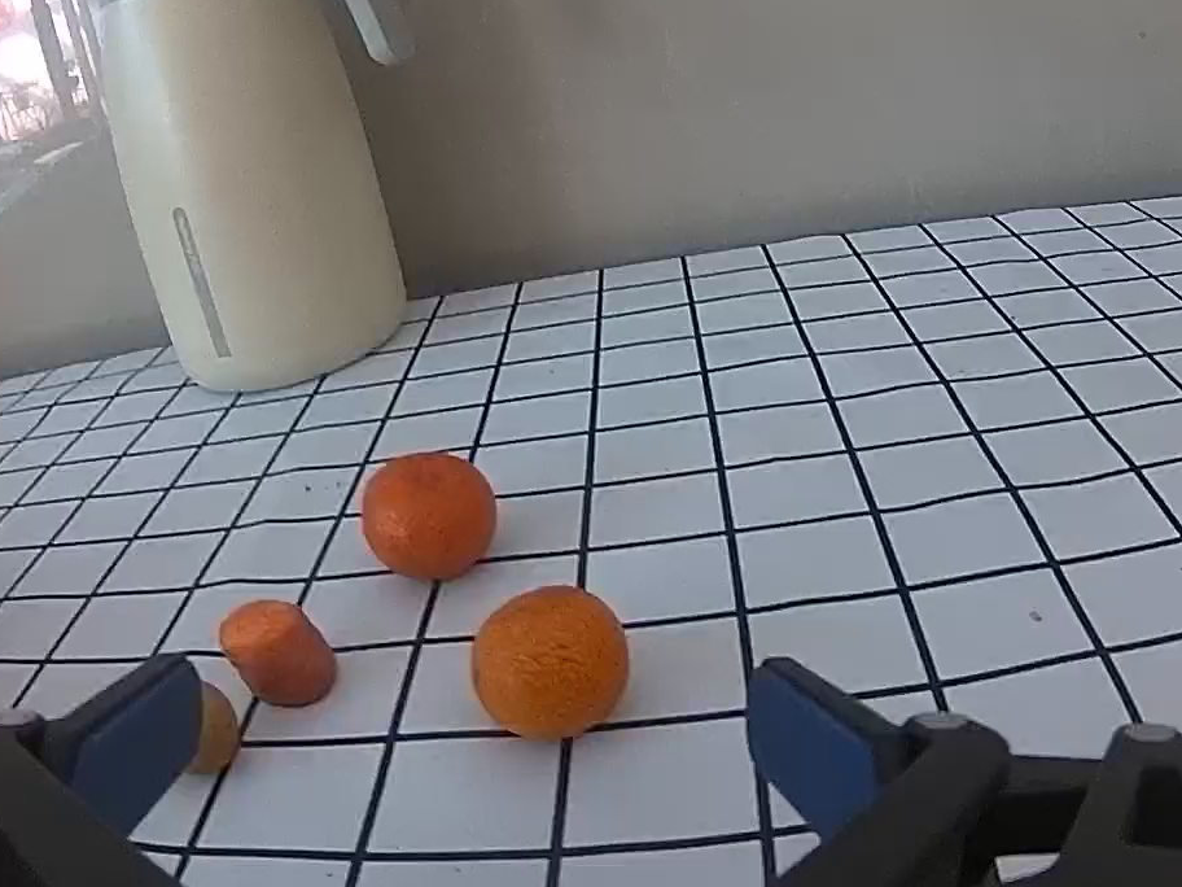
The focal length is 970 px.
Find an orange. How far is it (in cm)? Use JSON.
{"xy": [547, 650], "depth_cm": 22.3}
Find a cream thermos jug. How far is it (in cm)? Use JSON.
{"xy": [237, 130], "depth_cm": 43.9}
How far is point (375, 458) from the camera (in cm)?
40.2
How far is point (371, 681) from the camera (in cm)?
27.2
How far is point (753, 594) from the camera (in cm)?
26.8
